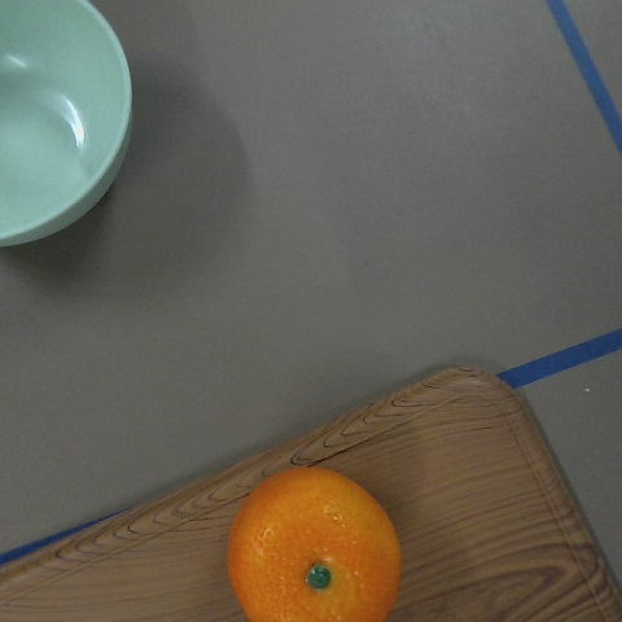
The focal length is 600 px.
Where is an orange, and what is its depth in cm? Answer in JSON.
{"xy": [314, 544], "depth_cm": 22.7}
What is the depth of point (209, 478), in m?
0.284
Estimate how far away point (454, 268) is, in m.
0.315
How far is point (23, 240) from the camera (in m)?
0.268
